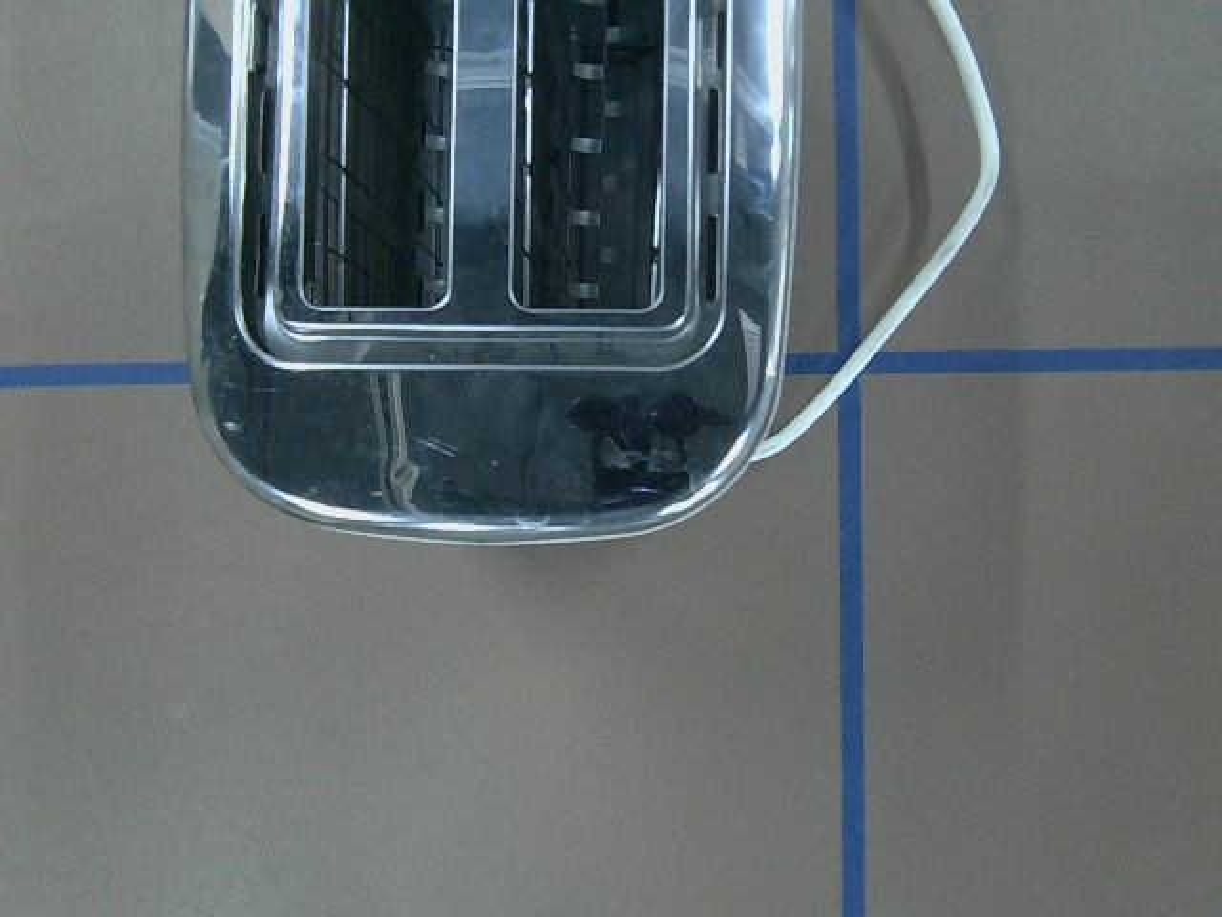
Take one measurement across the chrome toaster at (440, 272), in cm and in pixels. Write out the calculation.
True size ≈ 15.1 cm
Edges: (186, 272), (791, 272)
Size in pixels = 791 - 186 = 605 px
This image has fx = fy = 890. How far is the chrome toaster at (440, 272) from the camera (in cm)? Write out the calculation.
Distance from the camera = focal length * true size / size in pixels = 890 * 15.1 / 605 = 22.2 cm
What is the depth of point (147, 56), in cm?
41.3
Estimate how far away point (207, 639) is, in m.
0.409
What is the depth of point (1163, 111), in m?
0.390
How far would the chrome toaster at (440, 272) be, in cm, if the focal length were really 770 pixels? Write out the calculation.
Distance from the camera = focal length * true size / size in pixels = 770 * 15.1 / 605 = 19.2 cm
